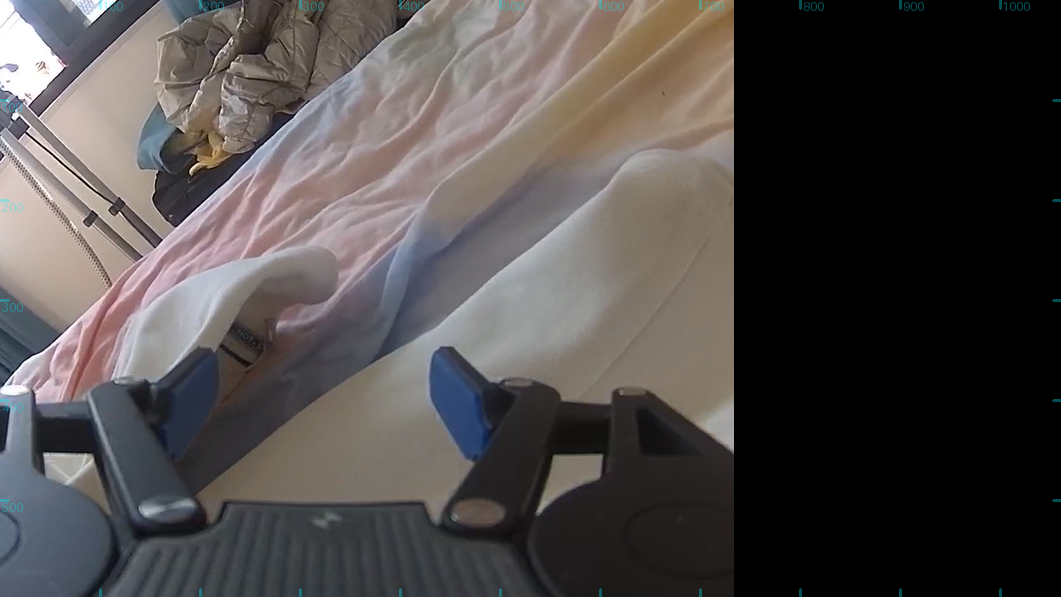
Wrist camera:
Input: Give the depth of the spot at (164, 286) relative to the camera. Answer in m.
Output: about 0.494 m
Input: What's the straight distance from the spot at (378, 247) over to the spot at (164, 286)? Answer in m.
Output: about 0.242 m
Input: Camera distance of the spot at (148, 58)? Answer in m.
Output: about 1.411 m
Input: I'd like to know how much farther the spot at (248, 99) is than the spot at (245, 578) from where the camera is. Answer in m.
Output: about 1.007 m
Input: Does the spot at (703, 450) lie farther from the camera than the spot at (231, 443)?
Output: no
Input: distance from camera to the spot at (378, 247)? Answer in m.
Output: about 0.374 m
